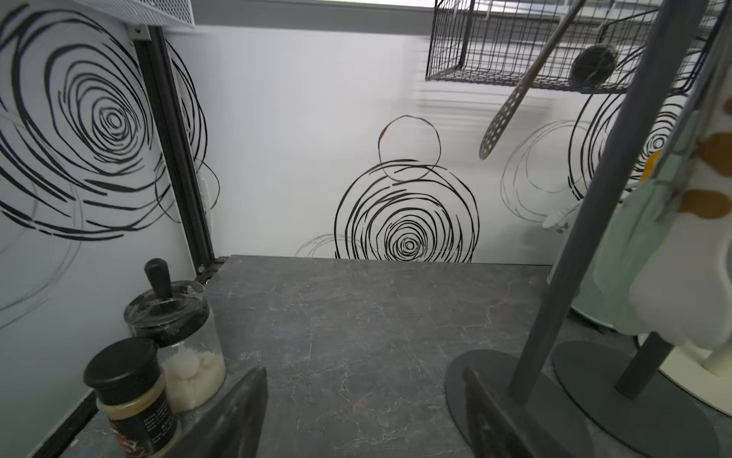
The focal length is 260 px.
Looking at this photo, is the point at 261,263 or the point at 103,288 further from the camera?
the point at 261,263

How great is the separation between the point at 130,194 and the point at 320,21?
0.379 m

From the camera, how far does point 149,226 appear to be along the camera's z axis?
0.413 m

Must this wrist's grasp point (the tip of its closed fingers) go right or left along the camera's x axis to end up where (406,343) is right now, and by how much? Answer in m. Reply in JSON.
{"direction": "right", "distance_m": 0.058}

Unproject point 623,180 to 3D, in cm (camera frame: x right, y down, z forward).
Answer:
(17.6, -3.3, 17.2)

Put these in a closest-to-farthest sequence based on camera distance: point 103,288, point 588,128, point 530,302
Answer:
point 103,288 < point 530,302 < point 588,128

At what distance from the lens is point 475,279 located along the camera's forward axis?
49.0cm

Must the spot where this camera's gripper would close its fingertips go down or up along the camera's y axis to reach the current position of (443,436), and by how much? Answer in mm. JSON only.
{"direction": "down", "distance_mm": 139}

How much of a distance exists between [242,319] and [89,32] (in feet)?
1.278

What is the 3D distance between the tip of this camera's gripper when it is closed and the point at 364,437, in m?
0.205

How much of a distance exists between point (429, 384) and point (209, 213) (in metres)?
0.498

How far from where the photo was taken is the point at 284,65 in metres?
0.430

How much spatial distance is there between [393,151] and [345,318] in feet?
0.983

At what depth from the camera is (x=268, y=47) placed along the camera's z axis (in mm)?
420

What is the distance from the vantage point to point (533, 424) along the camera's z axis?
0.215ft

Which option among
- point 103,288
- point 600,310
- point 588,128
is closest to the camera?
point 103,288

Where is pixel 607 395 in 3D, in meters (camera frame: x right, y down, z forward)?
(0.281, 0.176, 0.293)

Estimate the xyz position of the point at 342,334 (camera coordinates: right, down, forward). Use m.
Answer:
(-0.029, 0.134, 0.357)

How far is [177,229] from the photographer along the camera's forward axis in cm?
47.6

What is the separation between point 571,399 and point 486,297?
0.169 meters

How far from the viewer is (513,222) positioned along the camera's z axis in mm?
554

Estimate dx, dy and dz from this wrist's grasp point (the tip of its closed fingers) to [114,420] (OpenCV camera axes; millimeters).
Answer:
(-187, 82, 96)

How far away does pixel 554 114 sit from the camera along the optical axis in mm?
473

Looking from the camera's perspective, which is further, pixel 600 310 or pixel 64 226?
pixel 600 310

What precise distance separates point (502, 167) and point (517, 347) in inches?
12.57

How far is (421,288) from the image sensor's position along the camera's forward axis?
454 millimetres
